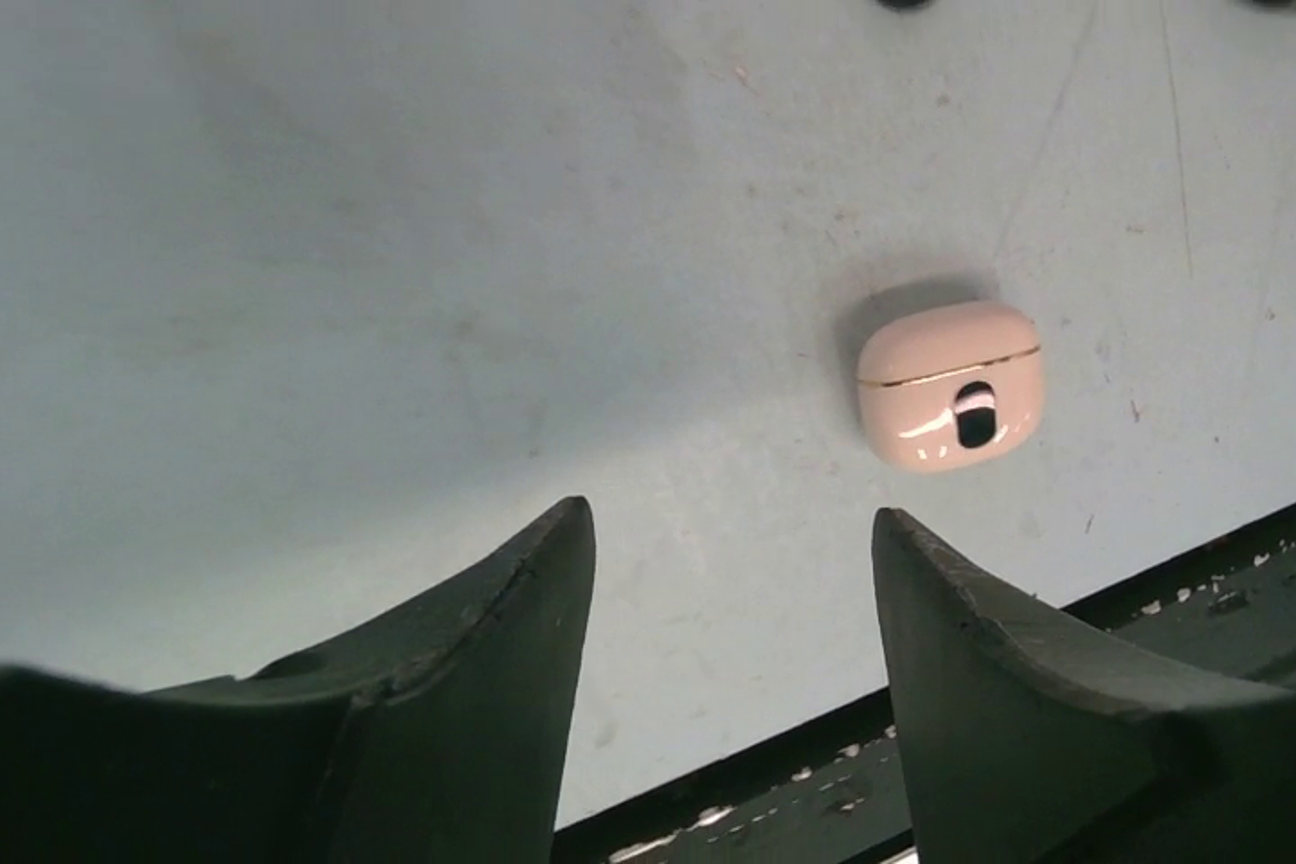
5 in: is the cream case at (949,368) wider than that?
Answer: No.
